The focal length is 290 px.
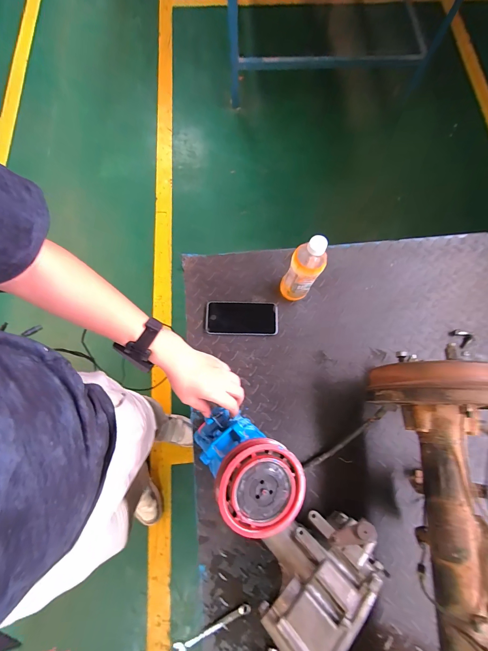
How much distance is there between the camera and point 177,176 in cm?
179.3

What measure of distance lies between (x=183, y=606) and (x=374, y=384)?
3.913ft

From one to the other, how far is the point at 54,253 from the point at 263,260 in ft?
1.554

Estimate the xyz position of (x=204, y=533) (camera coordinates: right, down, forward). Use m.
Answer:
(-0.078, 0.411, 0.579)

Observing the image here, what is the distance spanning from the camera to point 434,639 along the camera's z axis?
552 mm

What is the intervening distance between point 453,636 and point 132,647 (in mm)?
1240

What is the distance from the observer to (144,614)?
3.788 feet

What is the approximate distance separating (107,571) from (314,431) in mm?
1231

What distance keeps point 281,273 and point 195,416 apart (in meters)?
0.392

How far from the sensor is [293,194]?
6.051 feet

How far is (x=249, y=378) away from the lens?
664 mm

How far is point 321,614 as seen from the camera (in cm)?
43.6

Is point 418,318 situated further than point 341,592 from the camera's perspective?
Yes

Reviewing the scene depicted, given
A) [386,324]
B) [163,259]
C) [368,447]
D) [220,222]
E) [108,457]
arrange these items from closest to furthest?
[108,457]
[368,447]
[386,324]
[163,259]
[220,222]

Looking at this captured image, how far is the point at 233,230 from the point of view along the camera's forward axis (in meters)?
1.748

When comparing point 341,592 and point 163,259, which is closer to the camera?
point 341,592

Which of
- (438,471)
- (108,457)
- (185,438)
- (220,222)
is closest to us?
(108,457)

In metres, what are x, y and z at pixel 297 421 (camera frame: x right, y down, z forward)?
(0.118, 0.211, 0.643)

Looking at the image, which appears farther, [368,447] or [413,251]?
[413,251]

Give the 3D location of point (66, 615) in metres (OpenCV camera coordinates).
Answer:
(-0.681, 1.110, 1.121)

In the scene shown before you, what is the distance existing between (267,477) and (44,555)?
26.5 centimetres

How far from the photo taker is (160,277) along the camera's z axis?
4.990ft

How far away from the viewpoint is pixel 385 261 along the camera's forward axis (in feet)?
2.443
